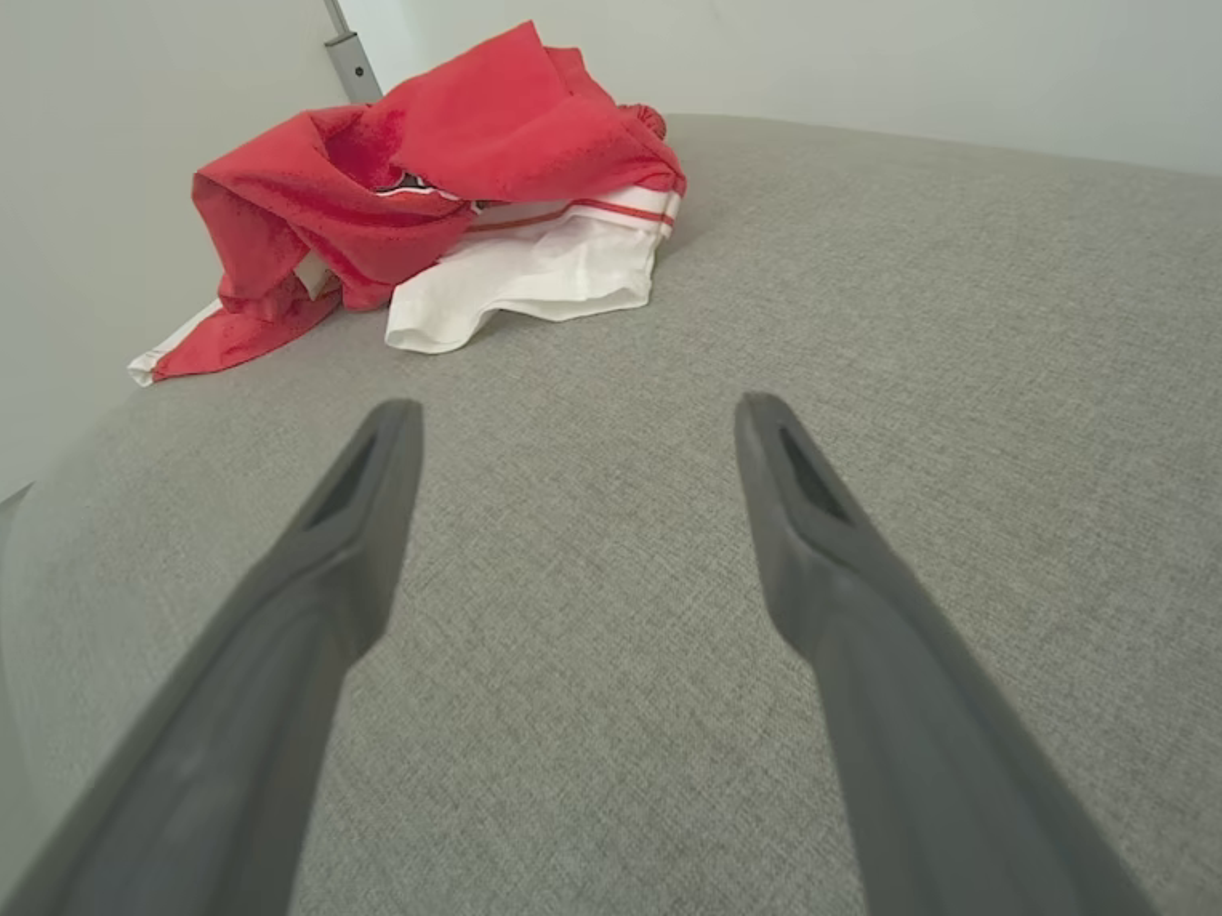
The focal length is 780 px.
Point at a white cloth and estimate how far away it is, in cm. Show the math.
Location: (553, 261)
Edge pixels: (393, 297), (668, 234)
Size in the image = sqrt((668 - 393)^2 + (297 - 234)^2) = 282 px
Actual size: about 13.0 cm
Distance = focal length * actual size / size in the image = 780 * 13.0 / 282 = 36.0 cm
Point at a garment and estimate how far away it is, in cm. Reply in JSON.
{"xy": [346, 200], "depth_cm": 36.9}
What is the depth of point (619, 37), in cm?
80.2
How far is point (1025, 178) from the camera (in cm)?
34.6
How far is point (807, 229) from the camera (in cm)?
35.6
